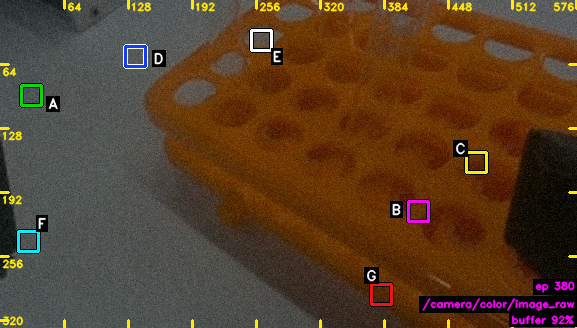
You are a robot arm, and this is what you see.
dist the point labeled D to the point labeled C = 21.7 cm
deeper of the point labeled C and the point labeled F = The point labeled F
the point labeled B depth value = 16.0 cm
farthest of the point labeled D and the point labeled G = The point labeled D
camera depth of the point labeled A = 28.8 cm
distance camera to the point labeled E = 23.4 cm
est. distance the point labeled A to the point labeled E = 15.5 cm
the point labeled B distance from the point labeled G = 3.3 cm
